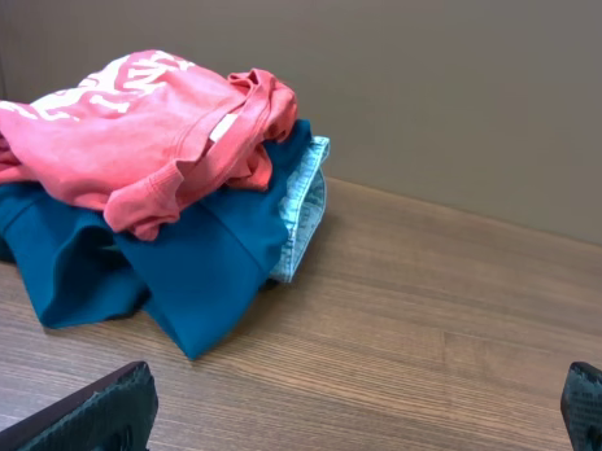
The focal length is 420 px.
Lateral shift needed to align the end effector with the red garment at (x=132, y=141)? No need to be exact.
Left by 154 millimetres

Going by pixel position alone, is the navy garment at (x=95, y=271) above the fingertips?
Yes

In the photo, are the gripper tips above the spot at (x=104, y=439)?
Yes

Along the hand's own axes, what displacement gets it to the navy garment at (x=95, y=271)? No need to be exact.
Left by 187 millimetres, down by 80 millimetres, forward by 180 millimetres

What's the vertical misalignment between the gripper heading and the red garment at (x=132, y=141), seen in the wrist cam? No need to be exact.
Up by 4 millimetres

